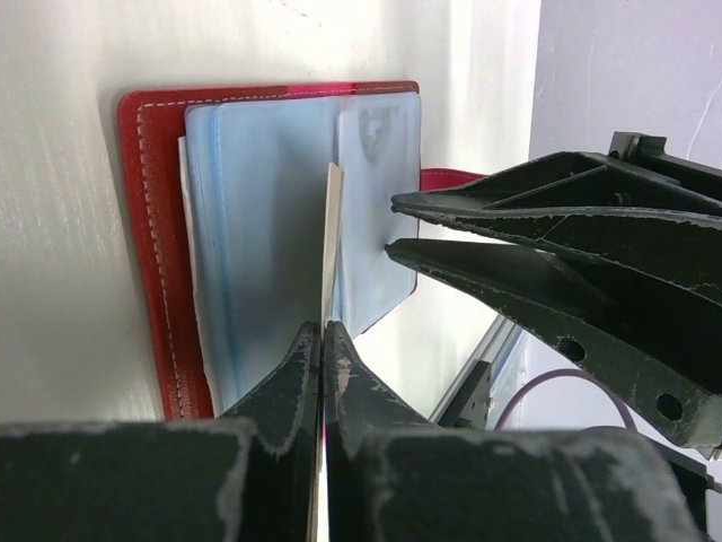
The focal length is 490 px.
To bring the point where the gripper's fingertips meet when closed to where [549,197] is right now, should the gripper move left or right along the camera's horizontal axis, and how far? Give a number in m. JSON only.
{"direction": "right", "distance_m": 0.081}

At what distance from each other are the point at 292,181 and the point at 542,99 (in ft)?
1.484

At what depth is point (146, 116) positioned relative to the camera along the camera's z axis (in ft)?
0.344

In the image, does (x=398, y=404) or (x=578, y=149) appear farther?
(x=578, y=149)

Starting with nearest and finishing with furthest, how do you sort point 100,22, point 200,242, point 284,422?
point 284,422, point 100,22, point 200,242

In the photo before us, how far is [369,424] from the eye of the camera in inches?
2.98

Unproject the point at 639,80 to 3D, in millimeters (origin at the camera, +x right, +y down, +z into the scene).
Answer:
(261, -179, 474)

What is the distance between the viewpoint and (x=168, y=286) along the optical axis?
117 millimetres

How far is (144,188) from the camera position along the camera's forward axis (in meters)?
0.109

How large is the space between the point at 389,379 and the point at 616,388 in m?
0.123

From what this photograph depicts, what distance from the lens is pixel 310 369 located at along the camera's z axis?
0.338 feet

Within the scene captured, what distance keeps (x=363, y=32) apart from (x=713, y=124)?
422 mm

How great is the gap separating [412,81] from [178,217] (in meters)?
0.148

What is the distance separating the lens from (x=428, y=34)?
0.778 feet

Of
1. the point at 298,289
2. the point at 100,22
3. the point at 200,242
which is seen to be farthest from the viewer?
the point at 298,289

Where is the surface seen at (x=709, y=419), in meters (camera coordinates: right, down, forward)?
(0.097, 0.042, 0.142)

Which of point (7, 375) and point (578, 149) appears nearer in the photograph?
point (7, 375)

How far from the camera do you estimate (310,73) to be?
16.2cm

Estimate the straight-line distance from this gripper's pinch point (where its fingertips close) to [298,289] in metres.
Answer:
0.018

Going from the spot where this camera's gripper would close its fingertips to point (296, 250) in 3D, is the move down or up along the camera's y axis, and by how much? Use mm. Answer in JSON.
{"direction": "up", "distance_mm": 26}

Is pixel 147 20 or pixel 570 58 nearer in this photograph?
pixel 147 20

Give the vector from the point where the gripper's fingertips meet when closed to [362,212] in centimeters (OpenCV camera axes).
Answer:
(1.2, -4.1, 3.7)

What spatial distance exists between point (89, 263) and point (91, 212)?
1.1cm

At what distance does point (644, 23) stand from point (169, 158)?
1.638ft

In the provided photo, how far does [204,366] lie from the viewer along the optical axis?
0.129 meters

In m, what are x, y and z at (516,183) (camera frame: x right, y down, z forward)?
(0.063, -0.036, 0.203)

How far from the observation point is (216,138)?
11.5 cm
